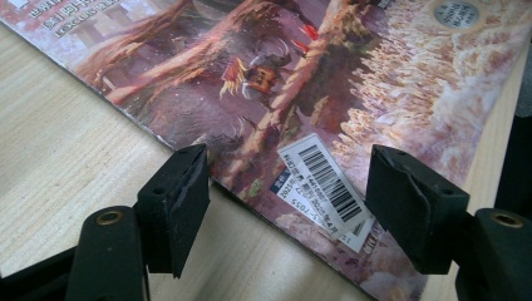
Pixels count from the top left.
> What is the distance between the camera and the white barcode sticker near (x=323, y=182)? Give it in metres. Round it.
0.11
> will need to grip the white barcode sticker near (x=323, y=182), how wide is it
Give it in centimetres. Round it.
2
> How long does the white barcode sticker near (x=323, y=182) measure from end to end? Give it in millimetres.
40
